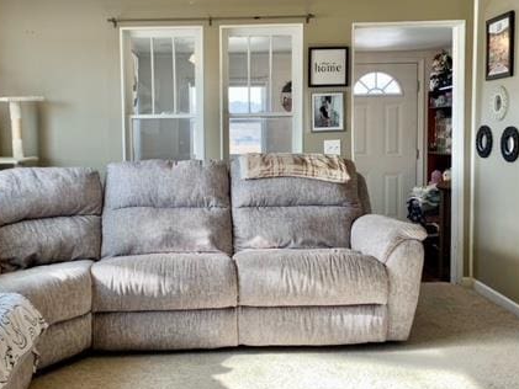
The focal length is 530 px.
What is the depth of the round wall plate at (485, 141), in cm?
387.7
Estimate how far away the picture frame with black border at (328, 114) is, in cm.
418.8
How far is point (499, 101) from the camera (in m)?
3.67
